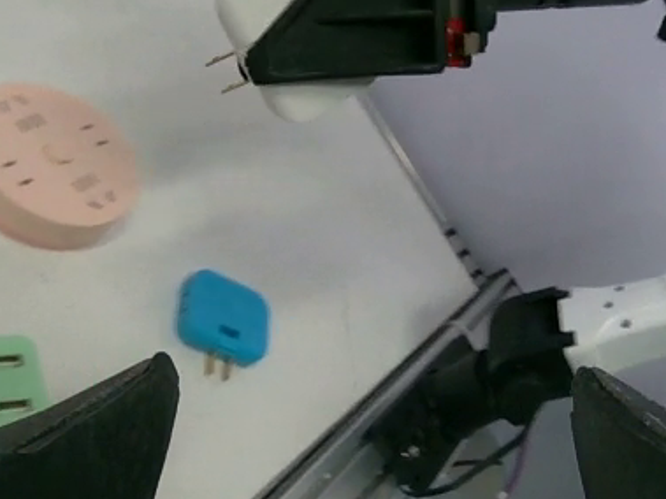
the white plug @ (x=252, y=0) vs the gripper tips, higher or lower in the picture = Higher.
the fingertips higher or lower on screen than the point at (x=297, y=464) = Higher.
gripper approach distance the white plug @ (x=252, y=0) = 7 in.
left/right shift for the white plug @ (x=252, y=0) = 2 in left.
